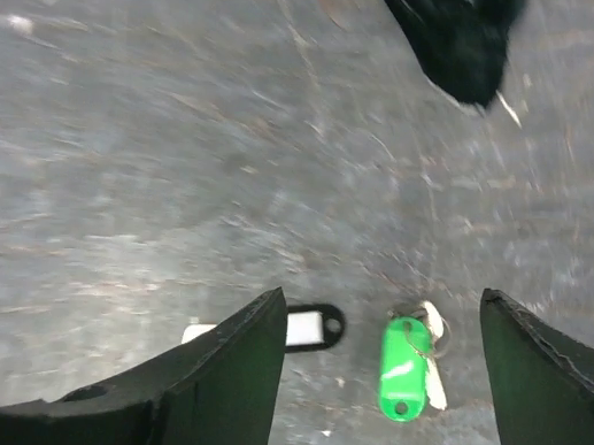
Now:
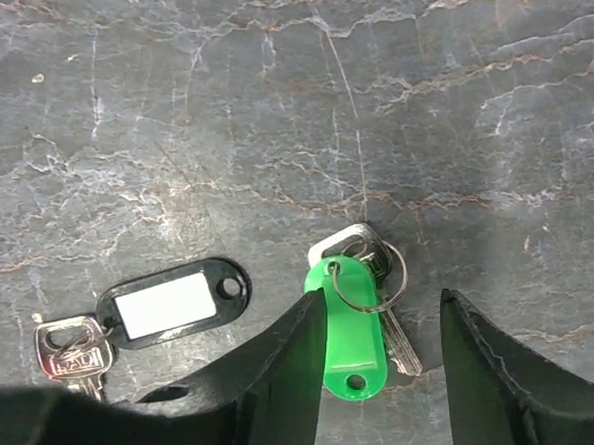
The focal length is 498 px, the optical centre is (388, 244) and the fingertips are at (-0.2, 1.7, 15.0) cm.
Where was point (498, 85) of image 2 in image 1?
[520, 235]
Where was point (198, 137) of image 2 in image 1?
[337, 226]
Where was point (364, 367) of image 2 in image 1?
[409, 397]
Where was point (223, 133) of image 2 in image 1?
[353, 227]
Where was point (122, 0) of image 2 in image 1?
[313, 138]
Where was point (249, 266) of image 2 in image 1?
[349, 314]
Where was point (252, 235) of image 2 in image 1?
[356, 294]
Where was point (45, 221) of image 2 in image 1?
[223, 256]
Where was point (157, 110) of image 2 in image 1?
[317, 205]
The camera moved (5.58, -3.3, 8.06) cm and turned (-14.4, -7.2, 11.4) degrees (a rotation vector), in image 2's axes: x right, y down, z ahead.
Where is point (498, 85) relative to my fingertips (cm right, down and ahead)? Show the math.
Same point in image 1: (520, 235)
Lens distortion: small
With the camera's turn undone = (520, 235) rotated by (14.4, 7.2, -11.4) degrees = (579, 68)
Disparity in x = 579 − 498 = 81 px
Pixels from centre = 579 − 388 = 191 px
Depth = (focal length × move right − pixels from centre × move ahead) ÷ disparity = (498 × 5.58 − 191 × 8.06) ÷ 81 = (2778.84 − 1539.46) ÷ 81 = 1239.38 ÷ 81 = 15.3 cm
Right of the camera = (x − centre x) × depth ÷ focal length = (498 − 388) × 15.3 ÷ 498 = 3.4 cm
Down from the camera = (y − centre y) × depth ÷ focal length = (85 − 244) × 15.3 ÷ 498 = -4.9 cm
From the fingertips = (right, down, depth) − fingertips = (3.4, -4.9, 15.3) − (-0.2, 1.7, 15.0) = (3.6, -6.6, 0.3) cm
If I closed now, would that point be between the fingertips? no
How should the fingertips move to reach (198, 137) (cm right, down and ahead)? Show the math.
Same point in image 1: (337, 226)
Lens distortion: small
With the camera's turn undone = (337, 226) rotated by (14.4, 7.2, -11.4) degrees = (383, 103)
Disparity in x = 383 − 198 = 185 px
Pixels from centre = 383 − 388 = -5 px
Depth = (focal length × move right − pixels from centre × move ahead) ÷ disparity = (498 × 5.58 − (-5) × 8.06) ÷ 185 = (2778.84 − (-40.3)) ÷ 185 = 2819.14 ÷ 185 = 15.2 cm
Right of the camera = (x − centre x) × depth ÷ focal length = (198 − 388) × 15.2 ÷ 498 = -5.8 cm
Down from the camera = (y − centre y) × depth ÷ focal length = (137 − 244) × 15.2 ÷ 498 = -3.3 cm
From the fingertips = (right, down, depth) − fingertips = (-5.8, -3.3, 15.2) − (-0.2, 1.7, 15.0) = (-5.6, -5.0, 0.2) cm
If I closed now, would that point be between the fingertips? no
